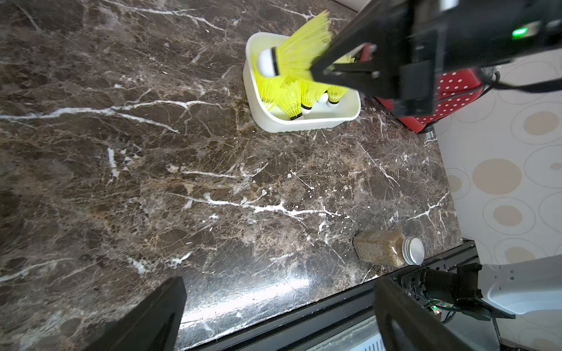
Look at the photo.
Estimate the straight-line distance from the gripper tips to the storage box seen at column 303, row 125. Tell me briefly.

The storage box seen at column 303, row 125 is 29.9 cm away.

Along the approach direction, how far must the gripper still advance to reach the marble seen at column 212, row 182? Tell me briefly.

About 21.7 cm, forward only.

Does the marble seen at column 212, row 182 appear on the right-hand side relative to the gripper? Yes or no?

No

